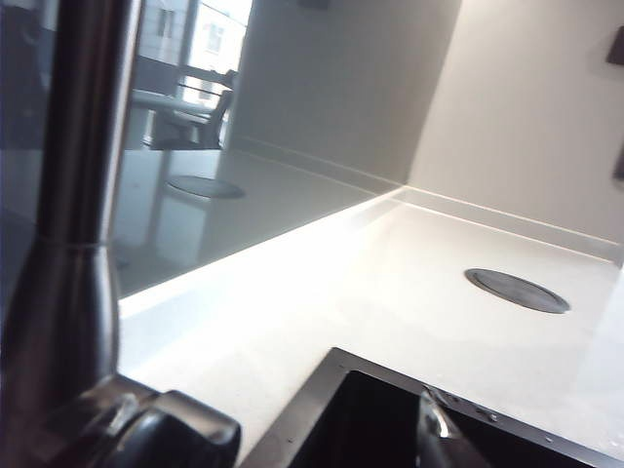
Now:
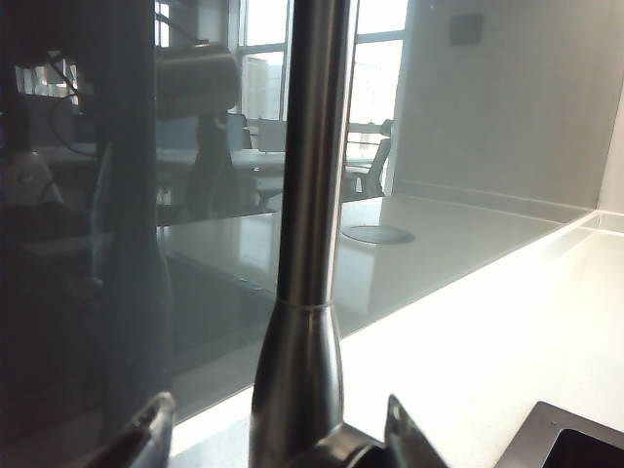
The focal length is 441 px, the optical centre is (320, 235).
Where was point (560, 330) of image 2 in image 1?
[361, 285]
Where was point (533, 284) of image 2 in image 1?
[346, 245]
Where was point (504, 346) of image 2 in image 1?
[312, 299]
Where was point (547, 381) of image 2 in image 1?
[343, 330]
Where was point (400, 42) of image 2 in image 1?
out of view
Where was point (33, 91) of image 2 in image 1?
out of view
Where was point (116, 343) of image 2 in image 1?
out of view
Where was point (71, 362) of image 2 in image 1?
out of view
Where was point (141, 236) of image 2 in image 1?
out of view
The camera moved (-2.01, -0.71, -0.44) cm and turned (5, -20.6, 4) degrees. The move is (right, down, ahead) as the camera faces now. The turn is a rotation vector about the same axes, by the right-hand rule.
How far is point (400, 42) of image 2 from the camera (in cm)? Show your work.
Same point in image 1: out of view, so can't triangulate
Depth by eye ~ 33.0 cm
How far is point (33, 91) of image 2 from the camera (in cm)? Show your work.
Same point in image 1: out of view, so can't triangulate
Depth by eye ~ 16.0 cm
